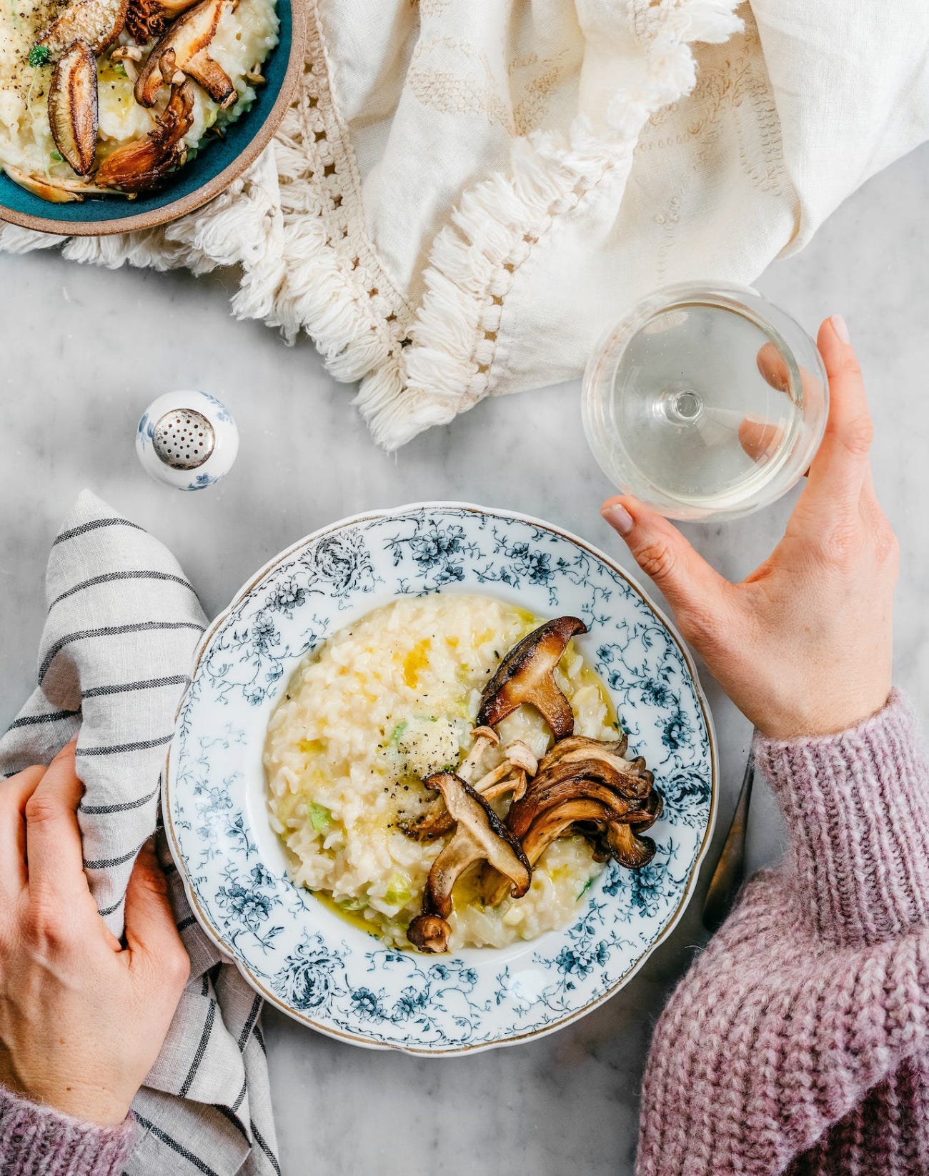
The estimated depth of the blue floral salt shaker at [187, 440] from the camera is 0.554 meters.
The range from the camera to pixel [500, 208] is 0.551 meters.
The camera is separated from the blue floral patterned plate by 0.572 meters.
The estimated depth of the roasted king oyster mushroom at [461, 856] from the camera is 0.545 meters.
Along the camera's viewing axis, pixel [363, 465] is 0.606 meters out.
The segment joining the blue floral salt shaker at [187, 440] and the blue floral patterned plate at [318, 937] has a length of 0.221 meters.
